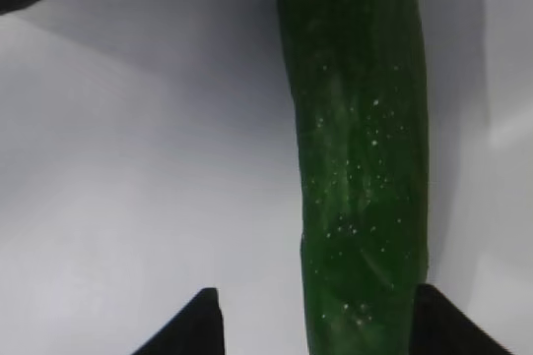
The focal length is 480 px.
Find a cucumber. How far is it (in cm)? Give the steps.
Position in the image: (360, 197)
Endpoints: (302, 215), (427, 204)
Size in pixels = √((427 - 302)² + (215 - 204)²) = 125 px
Actual size ≈ 4.0 cm
Distance = focal length · actual size / size in pixels = 480 · 4.0 / 125 = 15.4 cm
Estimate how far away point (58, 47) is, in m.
0.197
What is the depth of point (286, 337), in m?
0.195
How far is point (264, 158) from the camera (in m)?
0.189
